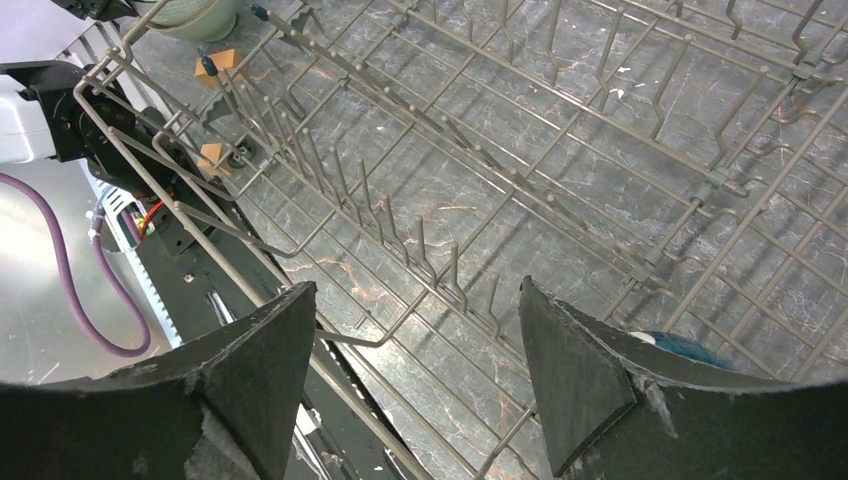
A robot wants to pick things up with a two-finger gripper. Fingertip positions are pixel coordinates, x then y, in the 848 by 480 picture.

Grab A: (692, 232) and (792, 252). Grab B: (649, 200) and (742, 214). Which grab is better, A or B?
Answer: B

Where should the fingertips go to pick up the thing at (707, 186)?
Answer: [[679, 173], [730, 198]]

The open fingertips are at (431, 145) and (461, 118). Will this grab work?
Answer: No

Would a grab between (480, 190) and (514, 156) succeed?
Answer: Yes

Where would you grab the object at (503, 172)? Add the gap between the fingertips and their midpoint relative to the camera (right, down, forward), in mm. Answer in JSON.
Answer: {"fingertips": [[499, 197], [522, 168]], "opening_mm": 32, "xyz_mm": [76, -50, 370]}

